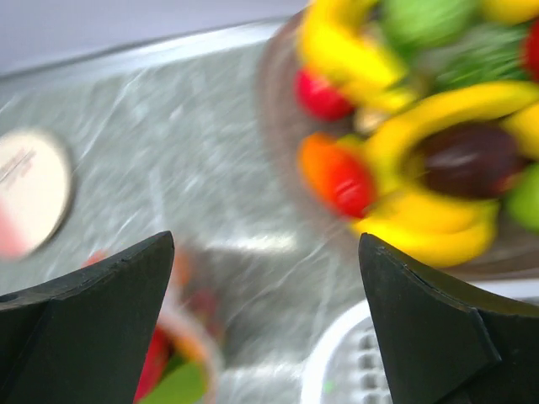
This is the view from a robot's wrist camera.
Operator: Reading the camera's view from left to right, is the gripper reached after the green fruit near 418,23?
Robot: no
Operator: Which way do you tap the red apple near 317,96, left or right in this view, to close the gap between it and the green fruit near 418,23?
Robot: right
